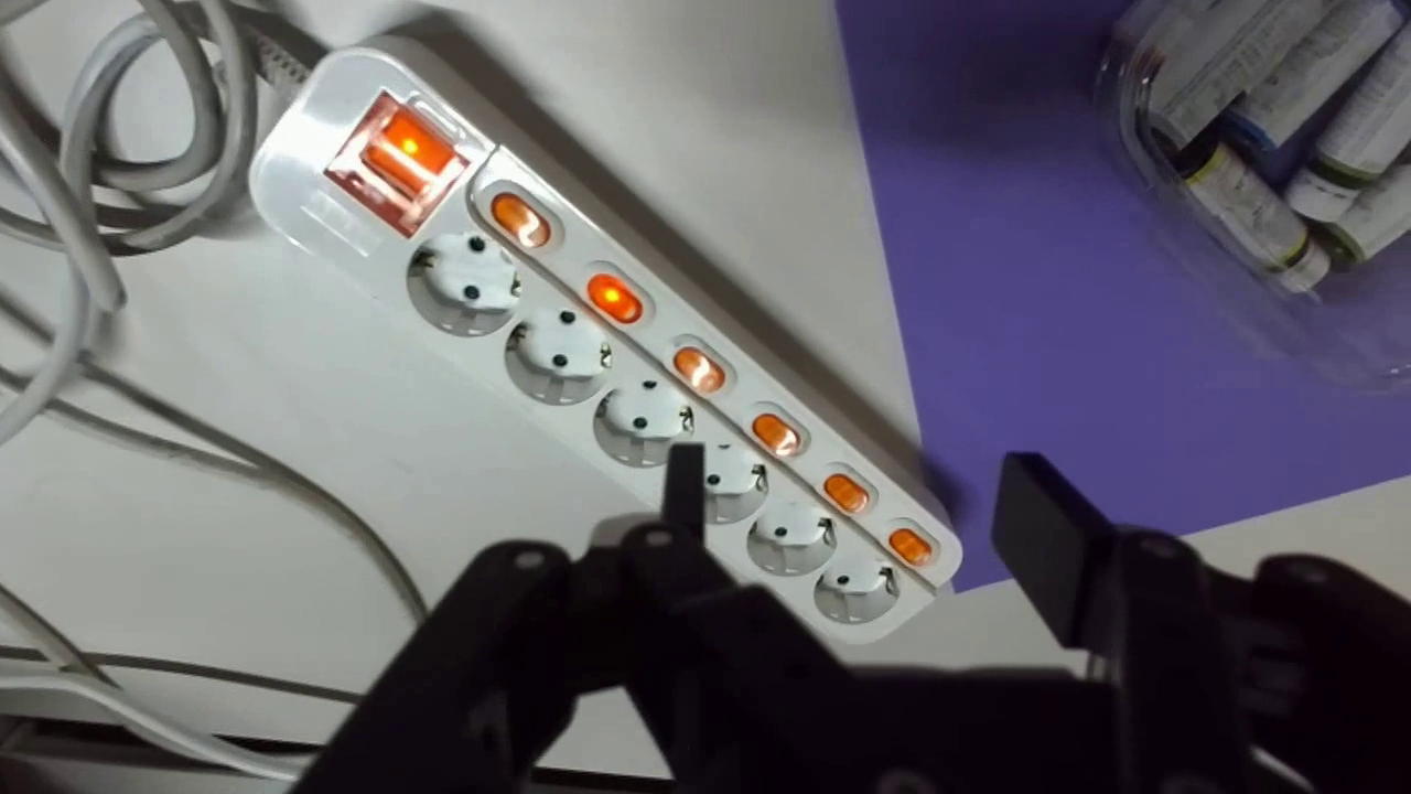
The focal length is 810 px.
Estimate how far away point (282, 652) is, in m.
0.413
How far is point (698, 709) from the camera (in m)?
0.103
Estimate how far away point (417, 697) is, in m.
0.088
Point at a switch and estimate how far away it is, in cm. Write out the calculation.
Pixel: (615, 297)
Endpoints: (591, 276), (636, 321)
Apparent span = √((636 − 591)² + (321 − 276)²) = 64 px
Physical span ≈ 2.2 cm
Distance from the camera = focal length × physical span ÷ apparent span = 810 × 2.2 ÷ 64 = 27.8 cm
